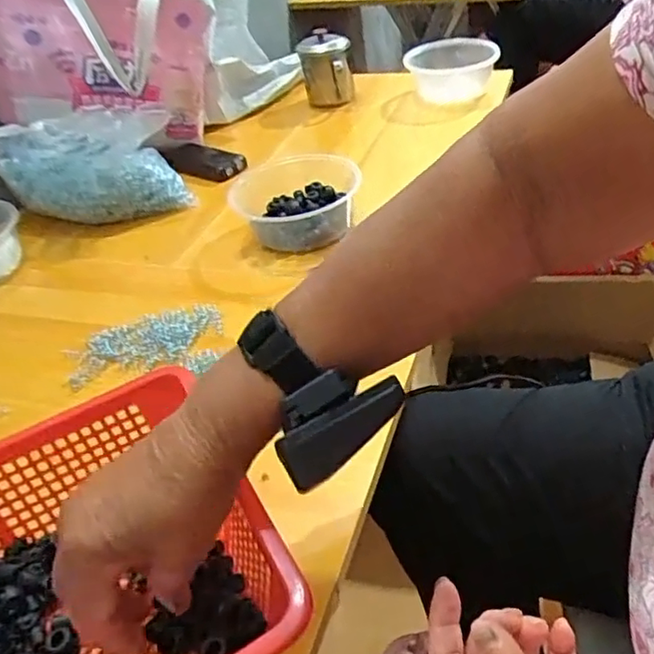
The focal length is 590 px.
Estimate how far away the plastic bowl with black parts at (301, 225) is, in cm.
67.2
